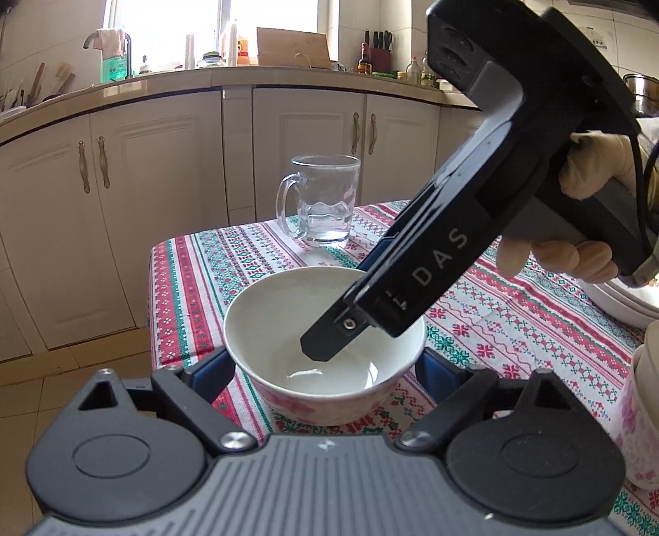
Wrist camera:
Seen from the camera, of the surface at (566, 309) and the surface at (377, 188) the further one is the surface at (377, 188).
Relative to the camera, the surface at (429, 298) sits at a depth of 0.088 m.
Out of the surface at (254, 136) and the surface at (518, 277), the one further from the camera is the surface at (254, 136).
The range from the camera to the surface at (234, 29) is 0.915 m.
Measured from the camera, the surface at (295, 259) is 0.327 m away.
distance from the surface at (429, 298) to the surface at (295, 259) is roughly 0.249 m
